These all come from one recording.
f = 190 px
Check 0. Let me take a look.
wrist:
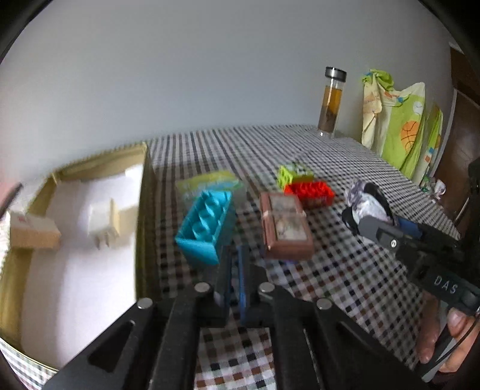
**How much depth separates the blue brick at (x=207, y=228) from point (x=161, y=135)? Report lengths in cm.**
26.0 cm behind.

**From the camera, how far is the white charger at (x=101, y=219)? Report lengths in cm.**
The depth is 15.9 cm.

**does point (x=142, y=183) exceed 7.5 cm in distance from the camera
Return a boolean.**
true

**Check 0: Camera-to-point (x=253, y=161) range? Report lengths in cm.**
Estimated at 31.3 cm.

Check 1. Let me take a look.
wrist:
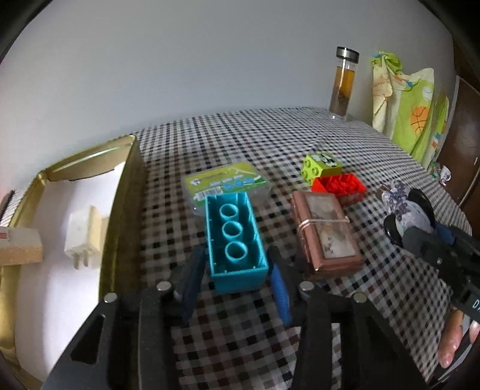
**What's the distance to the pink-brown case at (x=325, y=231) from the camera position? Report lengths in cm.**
Its depth is about 11.6 cm.

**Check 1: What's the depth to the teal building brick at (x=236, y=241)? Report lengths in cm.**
I'd estimate 10.1 cm.

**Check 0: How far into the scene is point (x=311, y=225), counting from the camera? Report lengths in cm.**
20.2 cm.

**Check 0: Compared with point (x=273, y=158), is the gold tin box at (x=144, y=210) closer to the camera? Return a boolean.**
true

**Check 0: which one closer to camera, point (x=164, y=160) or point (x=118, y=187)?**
It looks like point (x=118, y=187) is nearer.

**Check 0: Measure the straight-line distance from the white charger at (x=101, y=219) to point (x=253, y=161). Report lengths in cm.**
Roughly 25.1 cm.

